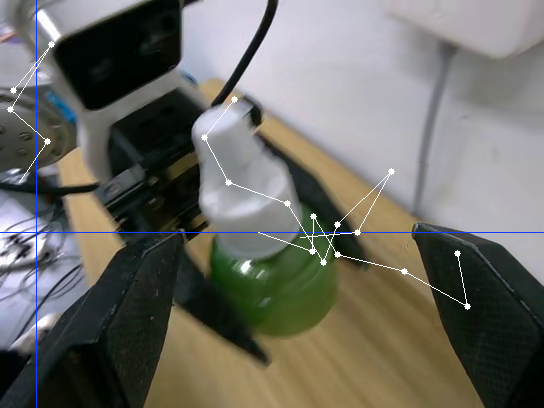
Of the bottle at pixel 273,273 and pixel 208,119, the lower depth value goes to pixel 208,119.
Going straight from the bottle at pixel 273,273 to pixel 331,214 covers 3.4 centimetres.
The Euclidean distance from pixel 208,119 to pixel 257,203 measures 2.5 centimetres.
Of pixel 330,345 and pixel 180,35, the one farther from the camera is pixel 330,345.
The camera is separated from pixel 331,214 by 12.2 centimetres.
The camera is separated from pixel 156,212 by 13.5 centimetres.
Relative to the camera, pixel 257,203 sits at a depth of 8.9 centimetres.
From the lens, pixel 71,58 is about 10.2 centimetres away.
